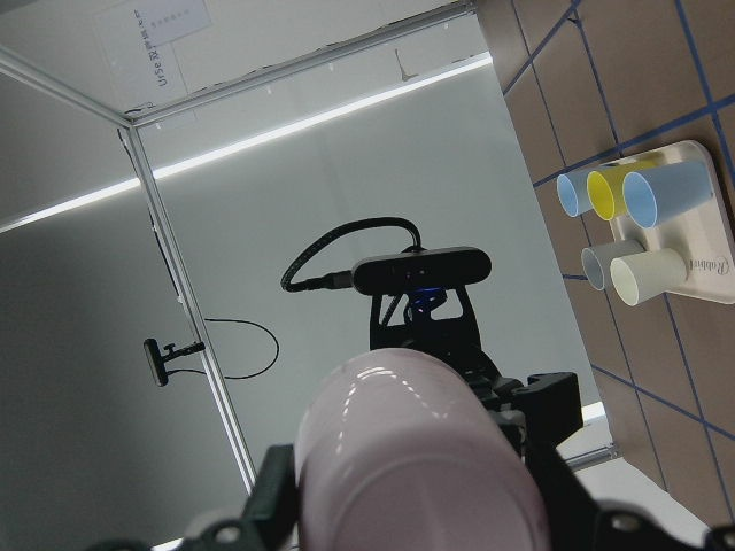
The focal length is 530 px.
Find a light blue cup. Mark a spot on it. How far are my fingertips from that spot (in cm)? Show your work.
Where the fingertips would meet: at (410, 471), depth ≈ 16.0 cm
Light blue cup: at (659, 194), depth ≈ 64.9 cm
Ahead = object depth - fingertip depth = 64.9 - 16.0 = 48.9 cm
Right of the fingertips ≈ 33.9 cm
Down from the fingertips ≈ -15.5 cm
Total distance = √(ahead² + right² + down²) = √(48.9² + 33.9² + (-15.5)²) = 61.5 cm
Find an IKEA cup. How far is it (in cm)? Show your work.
Position in the image: (641, 276)
Opposite edges: (614, 284), (685, 267)
Size in pixels = √((685 - 614)² + (284 - 267)²) = 73 px
Actual size ≈ 10.7 cm
Depth = focal length × actual size / size in pixels = 530 × 10.7 / 73 = 77.7 cm
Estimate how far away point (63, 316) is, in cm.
237.9
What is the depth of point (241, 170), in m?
2.341
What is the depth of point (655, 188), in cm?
65.1
